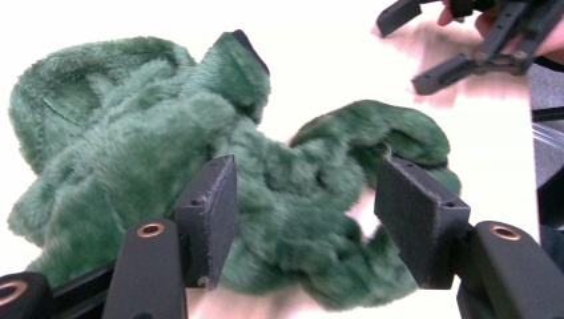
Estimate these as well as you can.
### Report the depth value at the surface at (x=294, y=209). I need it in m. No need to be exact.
About 0.14 metres

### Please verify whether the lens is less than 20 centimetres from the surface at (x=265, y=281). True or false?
True

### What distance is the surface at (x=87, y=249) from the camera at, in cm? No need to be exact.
About 12 centimetres

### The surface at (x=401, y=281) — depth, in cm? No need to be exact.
About 13 centimetres

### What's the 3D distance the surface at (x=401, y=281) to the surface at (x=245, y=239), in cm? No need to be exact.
About 7 centimetres

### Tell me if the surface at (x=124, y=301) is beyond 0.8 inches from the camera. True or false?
True

